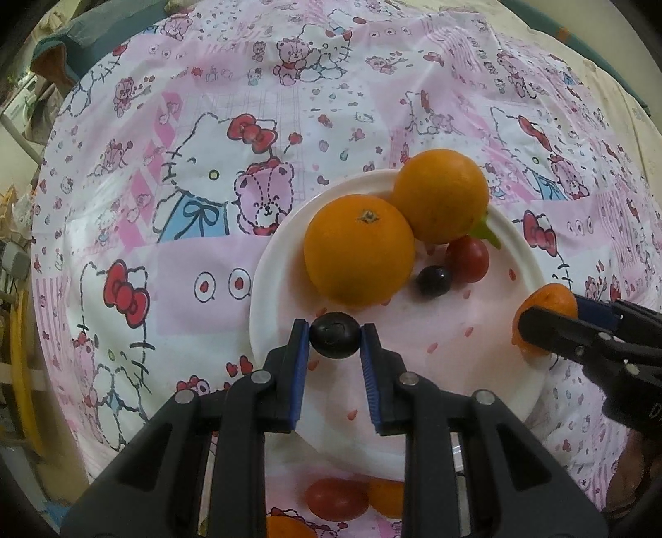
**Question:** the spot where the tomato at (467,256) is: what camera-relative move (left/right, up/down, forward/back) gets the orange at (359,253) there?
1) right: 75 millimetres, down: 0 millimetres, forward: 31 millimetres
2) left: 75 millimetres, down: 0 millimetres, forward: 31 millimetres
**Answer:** 1

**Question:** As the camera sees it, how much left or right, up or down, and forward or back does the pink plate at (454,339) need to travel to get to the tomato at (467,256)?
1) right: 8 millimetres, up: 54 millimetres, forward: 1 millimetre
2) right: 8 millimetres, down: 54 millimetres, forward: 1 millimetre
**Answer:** 1

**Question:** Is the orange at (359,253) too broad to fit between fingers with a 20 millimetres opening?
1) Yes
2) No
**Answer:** 1

